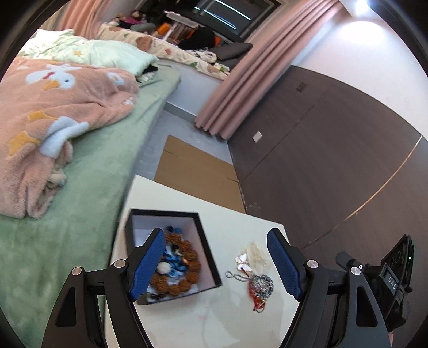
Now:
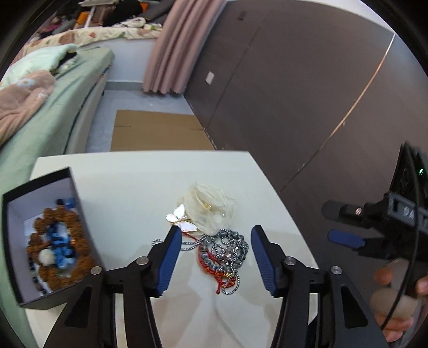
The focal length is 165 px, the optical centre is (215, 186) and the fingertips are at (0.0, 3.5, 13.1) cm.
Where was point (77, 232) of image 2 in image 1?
[194, 257]
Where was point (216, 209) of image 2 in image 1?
[262, 260]
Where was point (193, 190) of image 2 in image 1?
[251, 246]
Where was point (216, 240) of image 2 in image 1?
[258, 279]
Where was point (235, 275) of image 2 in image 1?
[264, 301]
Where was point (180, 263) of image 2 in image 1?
[238, 288]
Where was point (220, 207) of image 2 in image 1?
[264, 260]
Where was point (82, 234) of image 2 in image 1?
[196, 259]
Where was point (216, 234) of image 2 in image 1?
[259, 276]
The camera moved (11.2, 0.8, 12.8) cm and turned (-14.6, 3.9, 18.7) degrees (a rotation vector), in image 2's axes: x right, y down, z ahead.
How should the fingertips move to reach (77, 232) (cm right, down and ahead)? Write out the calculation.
In image 1: (194, 257)
Lens distortion: too large to triangulate
Estimated depth: about 11.4 cm
Right of the camera: about -13.5 cm
Down from the camera: about 4.5 cm
From the fingertips = (right, down, depth) - fingertips = (-13.5, 4.5, 11.4) - (0.0, 3.5, 13.1) = (-13.5, 1.0, -1.7) cm
Is that point where the fingertips would close? no
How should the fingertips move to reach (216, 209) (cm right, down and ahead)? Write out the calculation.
In image 1: (262, 260)
Lens distortion: too large to triangulate
Estimated depth: about 23.3 cm
Right of the camera = (x - centre x) * depth / focal length = (216 - 215) * 23.3 / 165 = 0.1 cm
Down from the camera = (y - centre y) * depth / focal length = (209 - 186) * 23.3 / 165 = 3.2 cm
From the fingertips = (right, down, depth) - fingertips = (0.1, 3.2, 23.3) - (0.0, 3.5, 13.1) = (0.1, -0.3, 10.2) cm
Is that point where the fingertips would close? no
